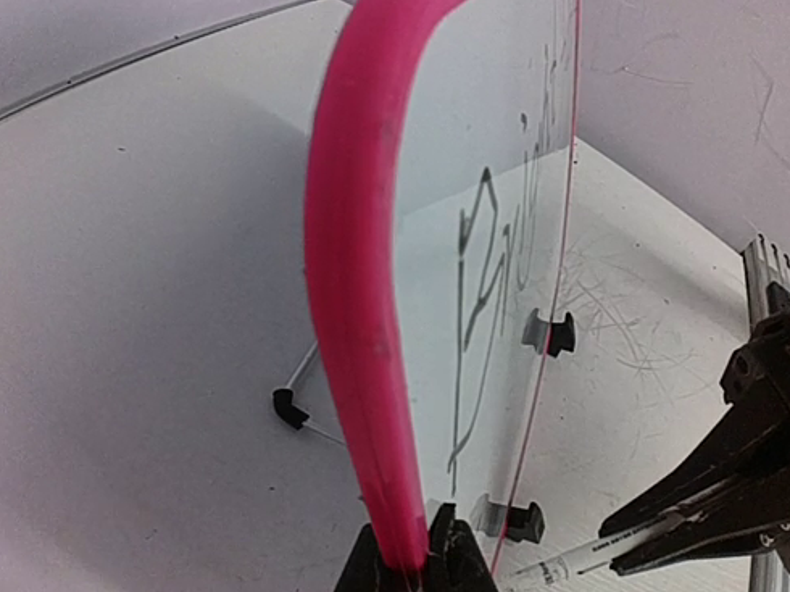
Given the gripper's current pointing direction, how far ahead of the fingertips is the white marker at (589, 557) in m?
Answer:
0.043
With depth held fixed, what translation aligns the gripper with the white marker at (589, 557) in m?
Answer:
right 0.058, down 0.076
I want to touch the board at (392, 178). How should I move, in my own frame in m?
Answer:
left 0.003, up 0.074, back 0.019
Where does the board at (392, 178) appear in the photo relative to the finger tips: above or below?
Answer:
above
